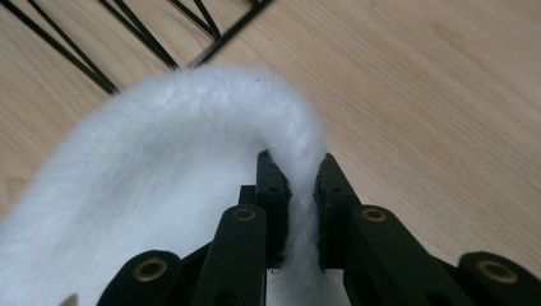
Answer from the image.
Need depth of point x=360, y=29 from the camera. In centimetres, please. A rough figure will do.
Looks like 16cm.
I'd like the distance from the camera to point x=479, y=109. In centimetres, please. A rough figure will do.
Its depth is about 14cm.
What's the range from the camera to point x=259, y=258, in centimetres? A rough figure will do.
Around 6cm.
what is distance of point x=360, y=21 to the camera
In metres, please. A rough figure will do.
Somewhere near 0.16m.
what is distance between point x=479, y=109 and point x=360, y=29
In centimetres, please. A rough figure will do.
Estimated: 8cm.
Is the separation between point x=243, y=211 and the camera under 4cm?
No
